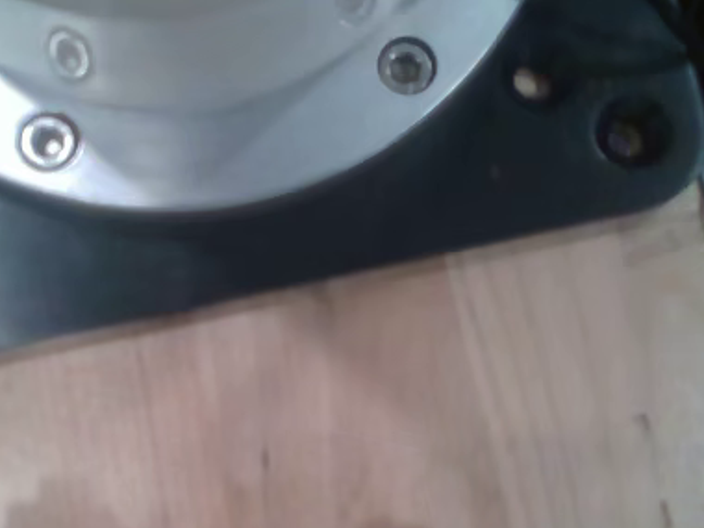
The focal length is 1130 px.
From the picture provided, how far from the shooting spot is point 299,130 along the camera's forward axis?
0.540 ft

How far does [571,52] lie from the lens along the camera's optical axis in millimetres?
180

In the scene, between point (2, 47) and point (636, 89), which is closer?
point (2, 47)

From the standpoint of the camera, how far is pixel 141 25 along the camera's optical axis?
0.463ft

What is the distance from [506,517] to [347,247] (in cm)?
4.8

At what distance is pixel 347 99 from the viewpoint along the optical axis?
0.166 metres

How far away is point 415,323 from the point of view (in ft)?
0.582

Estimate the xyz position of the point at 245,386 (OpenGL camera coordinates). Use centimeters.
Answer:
(-1.7, -1.9, -17.5)

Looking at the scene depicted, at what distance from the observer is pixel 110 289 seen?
171mm

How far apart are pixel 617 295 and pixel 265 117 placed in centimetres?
6.2

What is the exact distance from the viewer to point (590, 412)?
0.582 ft

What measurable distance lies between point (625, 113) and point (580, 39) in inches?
0.53

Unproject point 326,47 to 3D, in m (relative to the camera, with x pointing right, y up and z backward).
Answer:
(-0.004, 0.031, -0.162)

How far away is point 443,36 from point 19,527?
0.321 feet

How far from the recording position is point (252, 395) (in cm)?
17.5

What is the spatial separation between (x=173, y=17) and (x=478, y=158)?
0.186 ft

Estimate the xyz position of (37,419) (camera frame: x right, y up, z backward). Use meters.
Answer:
(-0.049, -0.024, -0.173)

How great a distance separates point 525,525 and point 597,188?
0.053 meters

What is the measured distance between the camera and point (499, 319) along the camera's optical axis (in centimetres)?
17.8
